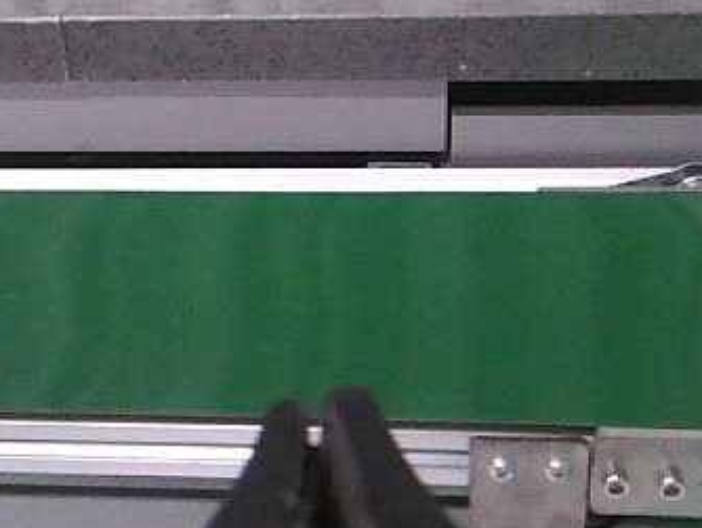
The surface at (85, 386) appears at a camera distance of 320 mm.
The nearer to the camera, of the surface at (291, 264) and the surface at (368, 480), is the surface at (368, 480).
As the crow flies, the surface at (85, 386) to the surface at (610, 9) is 376 mm.
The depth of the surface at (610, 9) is 566 mm.
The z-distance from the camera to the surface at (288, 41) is 578 mm.
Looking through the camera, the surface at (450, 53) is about 577 mm away.
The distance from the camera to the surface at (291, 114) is 615 mm.
